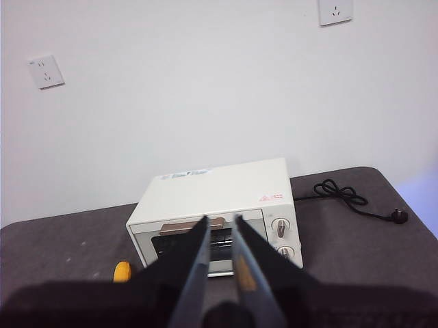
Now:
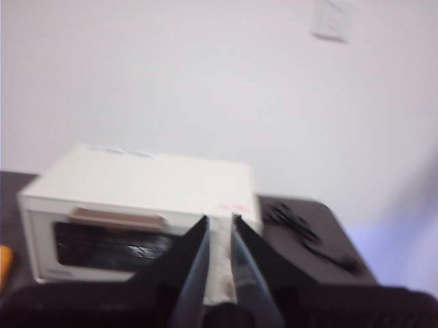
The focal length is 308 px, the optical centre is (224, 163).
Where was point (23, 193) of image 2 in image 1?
[128, 223]
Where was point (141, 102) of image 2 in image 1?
[187, 127]
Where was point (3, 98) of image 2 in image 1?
[90, 155]
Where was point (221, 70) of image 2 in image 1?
[242, 81]
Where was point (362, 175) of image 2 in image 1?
[401, 131]
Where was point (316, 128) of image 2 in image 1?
[342, 102]
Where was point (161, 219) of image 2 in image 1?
[222, 219]
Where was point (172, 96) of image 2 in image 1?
[209, 115]
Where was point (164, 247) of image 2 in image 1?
[230, 238]
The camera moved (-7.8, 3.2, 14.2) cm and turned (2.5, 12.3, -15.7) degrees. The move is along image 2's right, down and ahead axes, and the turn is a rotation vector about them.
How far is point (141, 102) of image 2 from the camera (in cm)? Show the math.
In image 1: (187, 127)
Lens distortion: small
Corrected for the turn = (187, 127) rotated by (-2.5, -12.3, 15.7) degrees = (128, 121)
Shift in y = 121 − 102 = 19 px
Pixels from centre = 121 − 163 = -42 px
Depth = (focal length × move down − pixels from centre × move ahead) ÷ shift = (308 × 3.2 − (-42) × 14.2) ÷ 19 = (985.6 − (-596.4)) ÷ 19 = 1582 ÷ 19 = 83.3 cm
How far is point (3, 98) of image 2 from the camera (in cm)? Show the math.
In image 1: (90, 155)
Lens distortion: small
Corrected for the turn = (90, 155) rotated by (-2.5, -12.3, 15.7) degrees = (10, 118)
Shift in y = 118 − 98 = 20 px
Pixels from centre = 118 − 163 = -45 px
Depth = (focal length × move down − pixels from centre × move ahead) ÷ shift = (308 × 3.2 − (-45) × 14.2) ÷ 20 = (985.6 − (-639)) ÷ 20 = 1624.6 ÷ 20 = 81.2 cm
